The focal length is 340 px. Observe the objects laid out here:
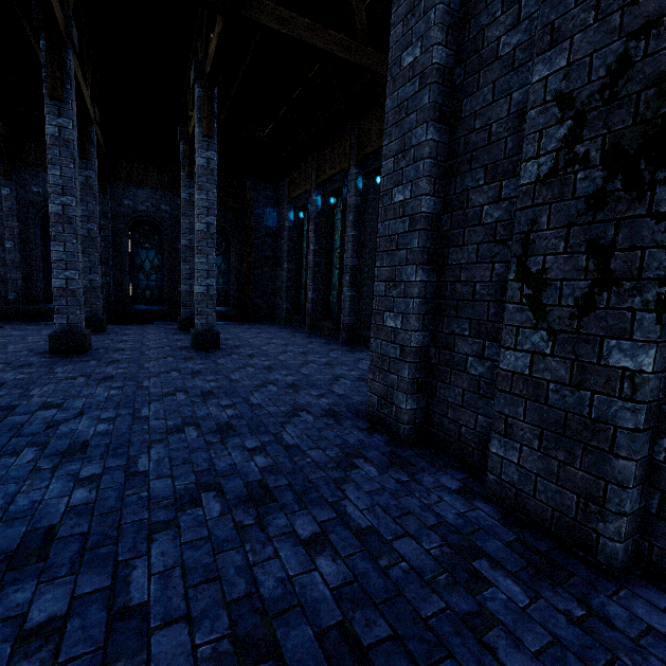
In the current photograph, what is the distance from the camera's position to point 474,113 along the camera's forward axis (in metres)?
3.42

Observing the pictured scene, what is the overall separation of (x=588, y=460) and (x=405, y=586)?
1.49 metres

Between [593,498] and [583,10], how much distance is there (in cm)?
330

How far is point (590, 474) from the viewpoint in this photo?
2310mm

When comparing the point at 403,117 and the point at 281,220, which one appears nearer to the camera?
the point at 403,117

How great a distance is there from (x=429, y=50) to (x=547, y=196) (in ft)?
7.48

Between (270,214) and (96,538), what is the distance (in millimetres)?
16935

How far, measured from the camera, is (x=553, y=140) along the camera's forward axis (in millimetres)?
2495

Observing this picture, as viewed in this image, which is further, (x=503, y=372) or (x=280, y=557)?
(x=503, y=372)

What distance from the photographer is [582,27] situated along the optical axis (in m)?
2.32

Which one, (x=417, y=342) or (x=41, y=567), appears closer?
(x=41, y=567)

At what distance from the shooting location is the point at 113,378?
609 centimetres

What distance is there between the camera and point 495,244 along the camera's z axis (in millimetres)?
3244

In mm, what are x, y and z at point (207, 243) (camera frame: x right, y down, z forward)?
(-3352, -2399, 9010)

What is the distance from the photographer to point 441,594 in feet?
6.56

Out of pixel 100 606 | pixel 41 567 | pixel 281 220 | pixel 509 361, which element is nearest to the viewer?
pixel 100 606

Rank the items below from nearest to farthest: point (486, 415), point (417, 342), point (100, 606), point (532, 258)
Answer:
point (100, 606), point (532, 258), point (486, 415), point (417, 342)

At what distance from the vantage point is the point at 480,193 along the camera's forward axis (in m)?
3.38

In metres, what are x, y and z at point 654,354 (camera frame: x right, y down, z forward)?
(1.93, 0.13, 2.05)

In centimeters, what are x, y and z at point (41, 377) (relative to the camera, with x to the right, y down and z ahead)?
(-513, 78, 594)

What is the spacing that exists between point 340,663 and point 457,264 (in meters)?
3.33

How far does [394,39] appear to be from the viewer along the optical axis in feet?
13.3

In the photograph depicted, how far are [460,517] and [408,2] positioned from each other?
5321 mm
